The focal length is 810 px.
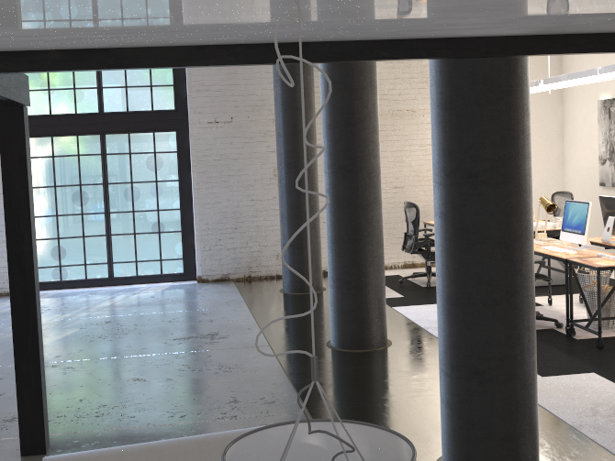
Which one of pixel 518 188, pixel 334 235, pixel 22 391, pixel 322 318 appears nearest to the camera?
pixel 518 188

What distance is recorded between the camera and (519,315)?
14.4 feet

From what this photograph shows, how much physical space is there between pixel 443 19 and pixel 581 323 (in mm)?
5977

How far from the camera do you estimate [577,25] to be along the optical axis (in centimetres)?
323

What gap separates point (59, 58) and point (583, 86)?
1002cm

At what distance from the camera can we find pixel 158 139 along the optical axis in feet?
38.4

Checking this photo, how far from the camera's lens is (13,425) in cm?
568

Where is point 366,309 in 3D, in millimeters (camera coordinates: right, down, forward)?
(532, 713, 7435)

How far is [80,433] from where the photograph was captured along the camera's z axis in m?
5.49

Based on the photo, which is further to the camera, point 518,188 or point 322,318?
point 322,318

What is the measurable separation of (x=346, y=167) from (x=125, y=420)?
117 inches

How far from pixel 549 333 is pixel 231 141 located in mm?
5489

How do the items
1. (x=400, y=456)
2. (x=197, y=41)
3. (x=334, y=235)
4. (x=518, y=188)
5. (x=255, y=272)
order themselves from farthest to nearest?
(x=255, y=272), (x=334, y=235), (x=518, y=188), (x=197, y=41), (x=400, y=456)

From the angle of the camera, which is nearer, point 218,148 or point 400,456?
point 400,456

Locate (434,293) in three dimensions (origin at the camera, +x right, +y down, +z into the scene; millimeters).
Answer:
(1553, 773, 10110)

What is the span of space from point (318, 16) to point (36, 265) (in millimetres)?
3112

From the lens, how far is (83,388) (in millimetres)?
6553

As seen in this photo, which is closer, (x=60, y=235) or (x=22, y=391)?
(x=22, y=391)

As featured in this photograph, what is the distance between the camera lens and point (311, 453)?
5.16ft

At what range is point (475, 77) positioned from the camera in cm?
423

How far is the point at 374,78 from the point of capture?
24.1 feet

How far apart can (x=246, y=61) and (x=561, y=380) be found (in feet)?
13.7

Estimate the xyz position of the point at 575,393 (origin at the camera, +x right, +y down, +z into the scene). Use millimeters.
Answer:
(1922, 1170, 5994)
